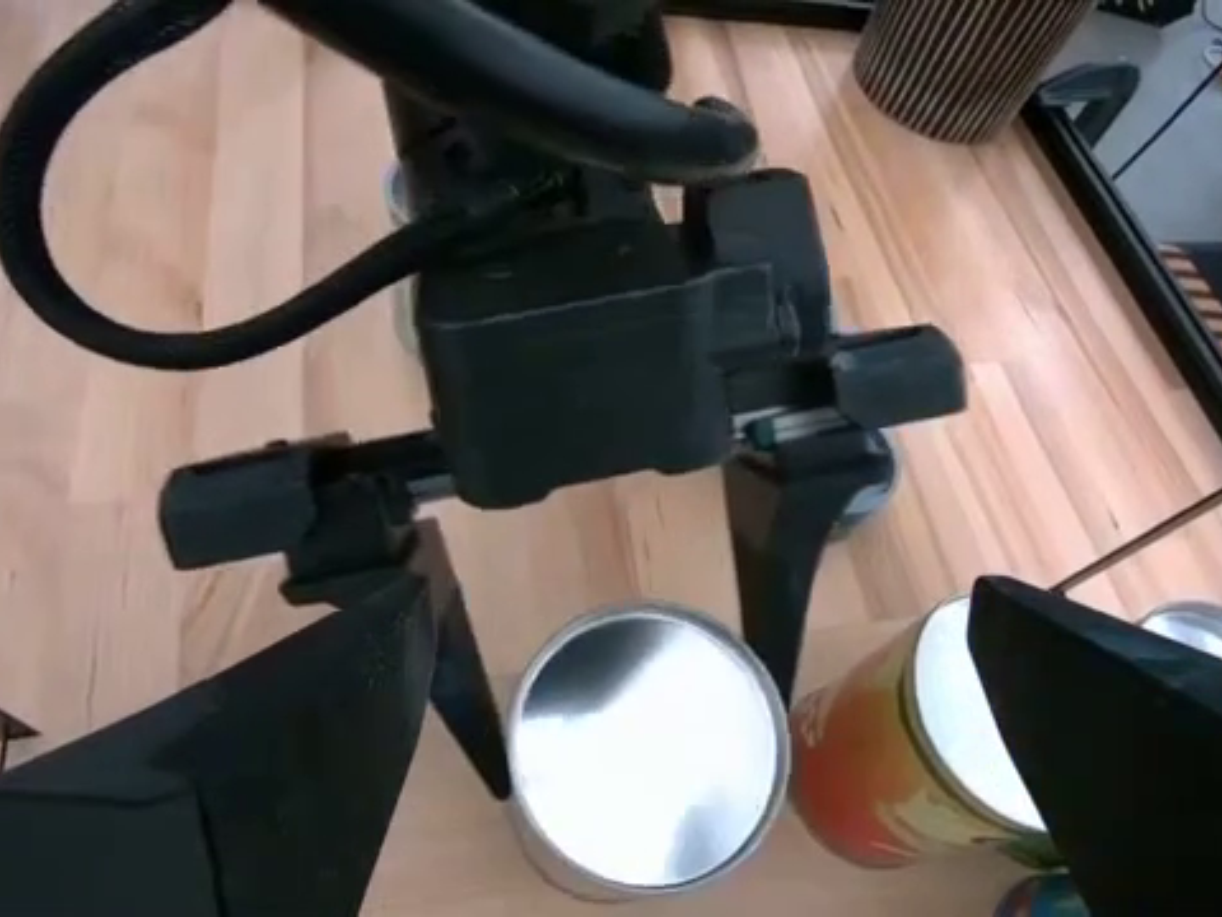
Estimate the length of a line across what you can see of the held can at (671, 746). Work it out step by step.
Actual span ≈ 7.0 cm
Endpoints: (509, 770), (786, 730)
Apparent span = √((786 - 509)² + (770 - 730)²) = 280 px
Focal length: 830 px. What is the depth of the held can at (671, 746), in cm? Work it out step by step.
Distance from the camera = focal length × actual span / apparent span = 830 × 7.0 / 280 = 20.8 cm
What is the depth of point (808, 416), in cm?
19.8
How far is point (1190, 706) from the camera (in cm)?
7.1
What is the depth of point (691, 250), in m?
0.136
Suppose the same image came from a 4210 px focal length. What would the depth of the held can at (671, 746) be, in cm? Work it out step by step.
Distance from the camera = focal length × actual span / apparent span = 4210 × 7.0 / 280 = 105.2 cm
